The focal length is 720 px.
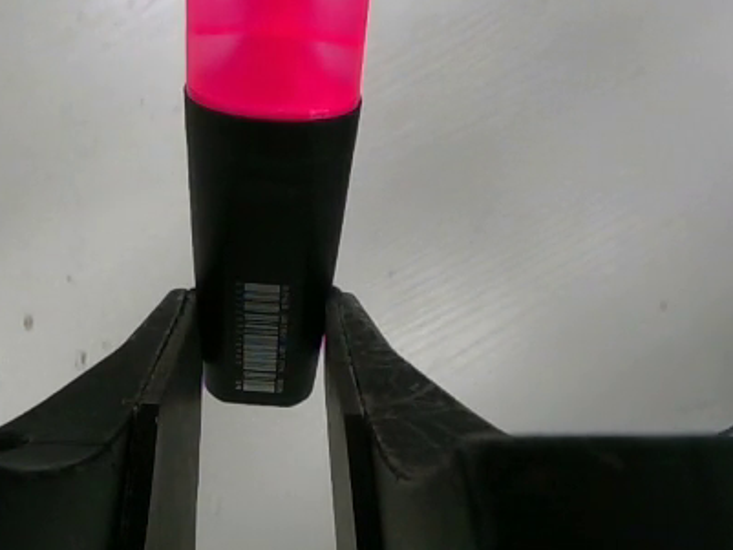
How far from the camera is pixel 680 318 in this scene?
35.6 centimetres

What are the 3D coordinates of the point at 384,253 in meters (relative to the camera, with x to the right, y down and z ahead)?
(0.007, -0.010, 0.315)

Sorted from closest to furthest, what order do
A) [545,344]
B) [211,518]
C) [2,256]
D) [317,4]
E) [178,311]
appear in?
[317,4] → [178,311] → [2,256] → [211,518] → [545,344]

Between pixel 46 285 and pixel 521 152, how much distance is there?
21.2 centimetres

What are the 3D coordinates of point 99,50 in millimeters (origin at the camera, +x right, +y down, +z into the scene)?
(-107, -90, 273)

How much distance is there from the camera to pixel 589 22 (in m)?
0.321

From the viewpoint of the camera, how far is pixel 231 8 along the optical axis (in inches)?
3.63

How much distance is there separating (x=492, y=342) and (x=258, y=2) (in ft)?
0.860

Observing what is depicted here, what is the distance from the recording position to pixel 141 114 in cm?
28.1

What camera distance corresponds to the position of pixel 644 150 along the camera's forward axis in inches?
13.27

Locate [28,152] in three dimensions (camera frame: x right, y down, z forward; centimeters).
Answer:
(-13.5, -4.9, 27.3)

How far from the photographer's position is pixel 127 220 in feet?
0.940

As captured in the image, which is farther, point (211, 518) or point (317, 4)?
point (211, 518)

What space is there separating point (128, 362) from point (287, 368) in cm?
4.5

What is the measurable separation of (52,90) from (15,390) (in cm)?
12.4

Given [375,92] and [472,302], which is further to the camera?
[472,302]

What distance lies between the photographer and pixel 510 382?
13.39 inches

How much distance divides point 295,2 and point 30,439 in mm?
62

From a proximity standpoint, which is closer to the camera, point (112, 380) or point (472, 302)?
point (112, 380)

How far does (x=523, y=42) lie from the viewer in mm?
315

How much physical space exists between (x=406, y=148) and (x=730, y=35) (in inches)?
6.42

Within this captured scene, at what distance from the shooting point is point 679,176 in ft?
1.127

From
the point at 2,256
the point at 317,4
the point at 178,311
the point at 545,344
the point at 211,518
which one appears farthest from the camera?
the point at 545,344
